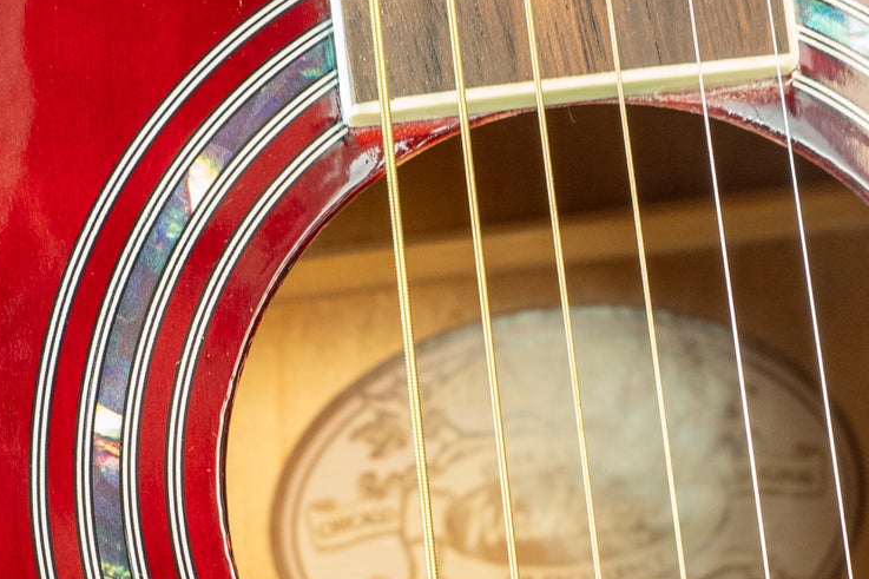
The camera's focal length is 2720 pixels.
Q: What distance separates the washburn logo located at (553, 541) from the camera (cm)? Return JSON.
A: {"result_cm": 41.2}
Q: how far is the washburn logo located at (553, 541) from the guitar soundhole located at (715, 493) in real life
Use cm. Return JSON.
A: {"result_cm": 2.5}
Q: Please report the distance between the lens and the guitar soundhole located at (715, 493). Use cm. Return JSON.
A: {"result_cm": 41.1}
